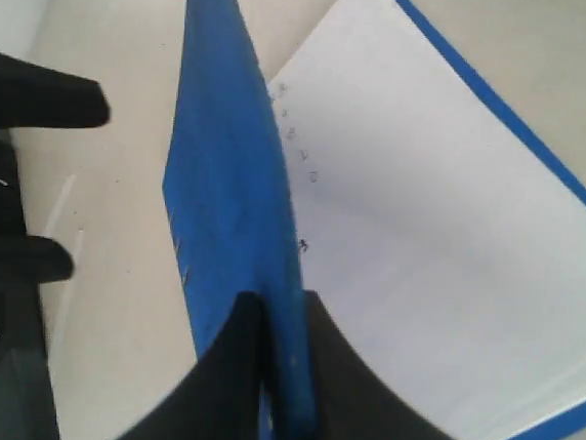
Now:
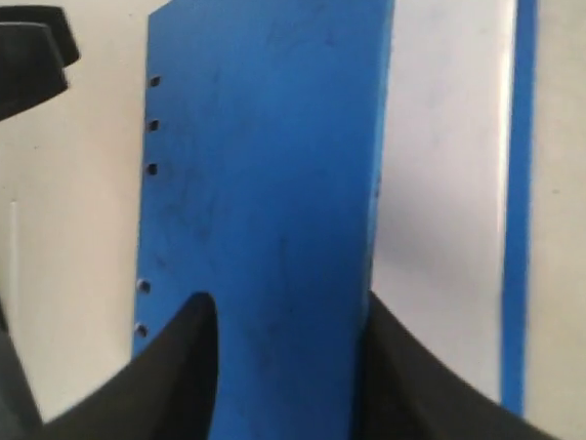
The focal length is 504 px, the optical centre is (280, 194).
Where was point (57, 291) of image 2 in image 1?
[111, 328]
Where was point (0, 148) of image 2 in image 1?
[76, 175]
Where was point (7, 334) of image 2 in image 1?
[50, 360]
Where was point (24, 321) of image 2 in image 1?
[69, 350]
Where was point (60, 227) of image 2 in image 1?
[126, 264]
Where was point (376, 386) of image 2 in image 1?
on the gripper
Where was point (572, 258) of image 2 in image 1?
out of view
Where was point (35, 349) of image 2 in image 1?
[76, 382]
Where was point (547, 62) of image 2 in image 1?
out of view
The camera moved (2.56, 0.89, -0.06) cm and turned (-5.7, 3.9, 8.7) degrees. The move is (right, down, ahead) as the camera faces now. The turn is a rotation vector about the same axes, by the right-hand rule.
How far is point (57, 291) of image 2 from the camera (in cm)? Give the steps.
Match in image 1: (111, 328)
Lens distortion: small
Corrected for the turn = (111, 328) rotated by (5.7, -3.9, -8.7) degrees = (95, 305)
Shift in x = 95 - 57 = 38 px
Pixels from centre = 95 - 280 = -185 px
Depth = (focal length * move right - pixels from centre * move ahead) / shift = (504 * 2.56 - (-185) * (-0.06)) / 38 = (1290.24 - 11.1) / 38 = 1279.14 / 38 = 33.7 cm
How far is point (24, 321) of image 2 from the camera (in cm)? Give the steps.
Match in image 1: (69, 350)
Lens distortion: small
Corrected for the turn = (69, 350) rotated by (5.7, -3.9, -8.7) degrees = (57, 333)
Shift in x = 57 - 24 = 33 px
Pixels from centre = 57 - 280 = -223 px
Depth = (focal length * move right - pixels from centre * move ahead) / shift = (504 * 2.56 - (-223) * (-0.06)) / 33 = (1290.24 - 13.38) / 33 = 1276.86 / 33 = 38.7 cm
